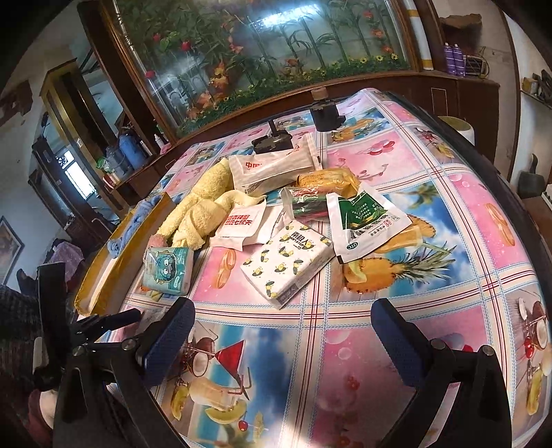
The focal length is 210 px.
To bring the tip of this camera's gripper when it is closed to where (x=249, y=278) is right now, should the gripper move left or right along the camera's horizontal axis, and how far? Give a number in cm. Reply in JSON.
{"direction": "left", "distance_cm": 2.9}

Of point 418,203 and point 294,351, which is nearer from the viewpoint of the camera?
point 294,351

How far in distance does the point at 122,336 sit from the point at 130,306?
2.06 inches

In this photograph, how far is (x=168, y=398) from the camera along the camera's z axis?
142mm

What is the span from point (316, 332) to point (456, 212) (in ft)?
0.575

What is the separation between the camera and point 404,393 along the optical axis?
94 mm

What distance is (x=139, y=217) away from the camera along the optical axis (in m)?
0.362

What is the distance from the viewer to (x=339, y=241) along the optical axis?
0.179 metres

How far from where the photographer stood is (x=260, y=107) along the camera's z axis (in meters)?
1.171

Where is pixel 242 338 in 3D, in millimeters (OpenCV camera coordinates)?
(-34, 90, 171)

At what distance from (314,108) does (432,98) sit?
3.844 feet

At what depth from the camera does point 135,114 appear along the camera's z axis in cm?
123.5

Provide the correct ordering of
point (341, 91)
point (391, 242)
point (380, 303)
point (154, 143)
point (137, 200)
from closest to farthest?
1. point (380, 303)
2. point (391, 242)
3. point (341, 91)
4. point (154, 143)
5. point (137, 200)

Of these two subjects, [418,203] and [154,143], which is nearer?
[418,203]

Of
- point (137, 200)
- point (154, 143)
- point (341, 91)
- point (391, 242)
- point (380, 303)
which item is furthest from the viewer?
point (137, 200)

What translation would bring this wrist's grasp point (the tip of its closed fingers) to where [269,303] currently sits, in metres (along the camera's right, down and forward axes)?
(-0.012, 0.024, 0.058)

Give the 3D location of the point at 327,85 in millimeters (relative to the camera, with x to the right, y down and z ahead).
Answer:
(272, -898, 1002)

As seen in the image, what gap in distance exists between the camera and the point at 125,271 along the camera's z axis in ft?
0.935

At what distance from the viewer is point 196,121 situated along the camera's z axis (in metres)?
1.331

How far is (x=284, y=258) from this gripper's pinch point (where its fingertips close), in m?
0.057

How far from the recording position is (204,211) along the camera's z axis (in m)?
0.262

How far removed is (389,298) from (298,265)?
0.080m

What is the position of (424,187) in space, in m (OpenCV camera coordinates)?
(0.160, -0.056, 0.194)

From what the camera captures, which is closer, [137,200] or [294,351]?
[294,351]

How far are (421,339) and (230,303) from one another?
0.579 ft

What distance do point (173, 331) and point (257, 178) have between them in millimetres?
230

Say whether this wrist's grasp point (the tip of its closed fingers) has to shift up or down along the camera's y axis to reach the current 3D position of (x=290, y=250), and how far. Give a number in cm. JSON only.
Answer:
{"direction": "up", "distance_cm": 2.5}
